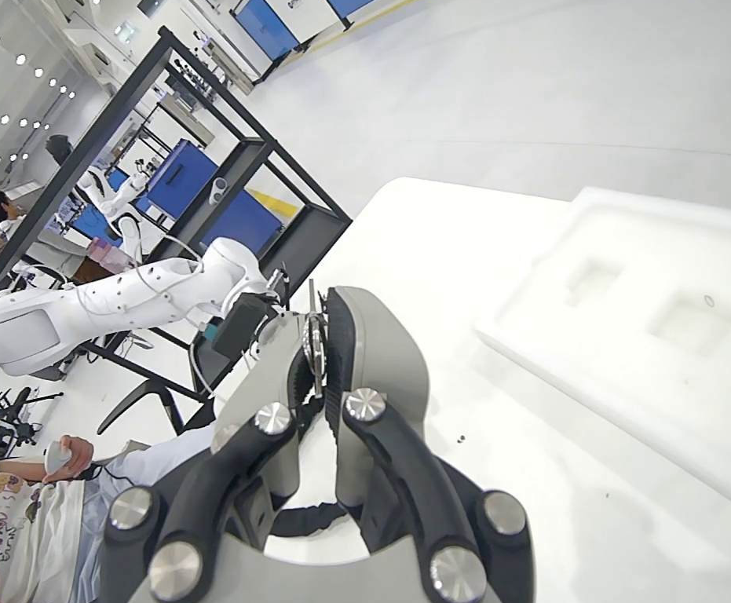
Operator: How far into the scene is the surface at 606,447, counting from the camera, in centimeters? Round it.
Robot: Approximately 33 centimeters
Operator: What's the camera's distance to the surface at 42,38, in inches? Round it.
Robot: Approximately 172 inches
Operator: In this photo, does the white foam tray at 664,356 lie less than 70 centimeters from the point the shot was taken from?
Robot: Yes
